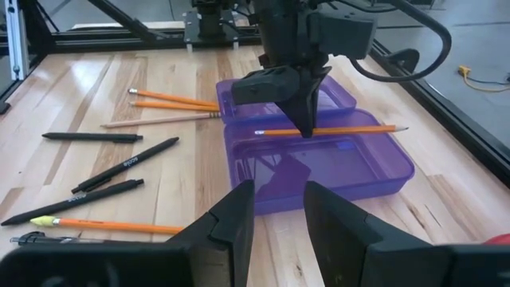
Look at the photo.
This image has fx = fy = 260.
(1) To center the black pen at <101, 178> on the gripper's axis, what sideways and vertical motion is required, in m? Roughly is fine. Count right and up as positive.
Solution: -0.20, -0.10
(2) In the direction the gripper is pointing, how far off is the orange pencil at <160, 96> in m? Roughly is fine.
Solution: 0.36
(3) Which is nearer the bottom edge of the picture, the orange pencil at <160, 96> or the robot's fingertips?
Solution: the robot's fingertips
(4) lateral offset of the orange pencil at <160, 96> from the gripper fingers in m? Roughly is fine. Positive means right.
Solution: -0.18
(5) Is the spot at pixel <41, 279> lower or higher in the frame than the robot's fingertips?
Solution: lower
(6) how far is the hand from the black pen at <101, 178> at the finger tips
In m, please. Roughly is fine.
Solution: 0.29
